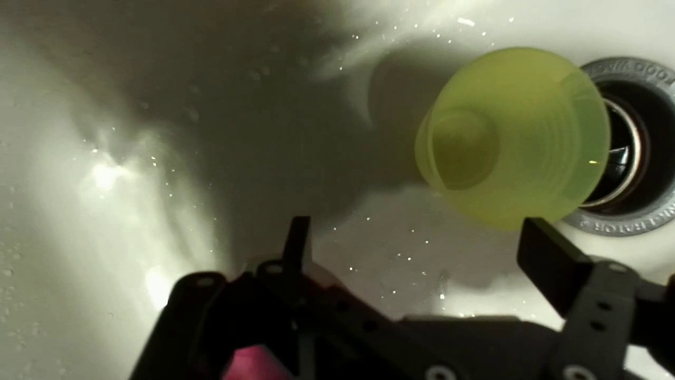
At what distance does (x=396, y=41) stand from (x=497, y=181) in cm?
10.5

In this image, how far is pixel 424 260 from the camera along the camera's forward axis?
9.72 inches

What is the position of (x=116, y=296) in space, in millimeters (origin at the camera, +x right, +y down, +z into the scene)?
(-145, 68, 250)

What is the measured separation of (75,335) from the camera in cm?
24.9

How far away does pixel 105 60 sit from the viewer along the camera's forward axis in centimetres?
24.1

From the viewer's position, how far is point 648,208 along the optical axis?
0.798 ft

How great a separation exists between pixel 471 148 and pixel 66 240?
264 millimetres

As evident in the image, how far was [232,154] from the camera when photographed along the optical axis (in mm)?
245

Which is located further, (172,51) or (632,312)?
(172,51)

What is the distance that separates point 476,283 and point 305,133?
0.144 meters

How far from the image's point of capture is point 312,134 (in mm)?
244

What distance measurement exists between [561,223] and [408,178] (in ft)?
0.330

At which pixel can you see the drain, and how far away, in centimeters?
[625,228], 24.3 centimeters

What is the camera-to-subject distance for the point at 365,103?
0.797 feet

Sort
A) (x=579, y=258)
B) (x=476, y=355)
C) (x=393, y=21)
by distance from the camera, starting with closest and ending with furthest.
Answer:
1. (x=476, y=355)
2. (x=579, y=258)
3. (x=393, y=21)

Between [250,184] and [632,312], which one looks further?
[250,184]

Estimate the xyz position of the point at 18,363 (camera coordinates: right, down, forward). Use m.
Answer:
(-0.210, 0.112, 0.253)

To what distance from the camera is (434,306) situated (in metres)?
0.248
